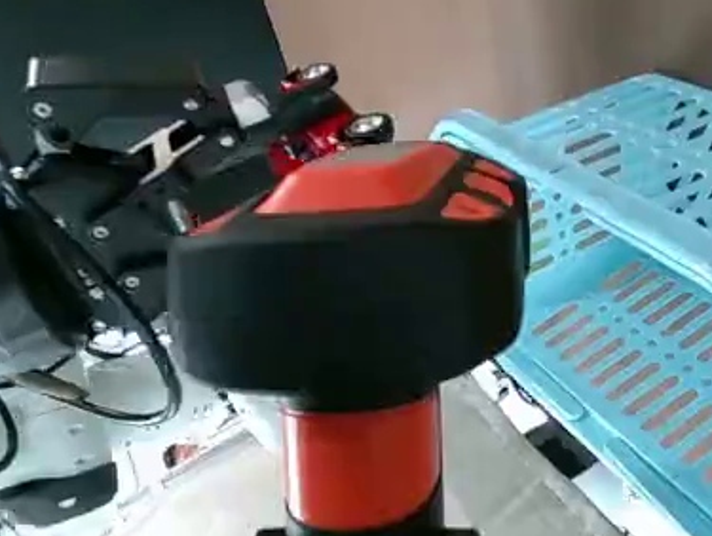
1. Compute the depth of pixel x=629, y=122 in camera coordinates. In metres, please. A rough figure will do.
0.50 m
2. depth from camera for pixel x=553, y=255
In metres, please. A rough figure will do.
0.64 m
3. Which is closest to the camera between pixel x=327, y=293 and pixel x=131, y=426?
Pixel x=327, y=293
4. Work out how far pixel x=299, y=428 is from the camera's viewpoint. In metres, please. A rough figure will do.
0.13 m
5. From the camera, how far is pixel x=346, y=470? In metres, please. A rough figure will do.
0.13 m
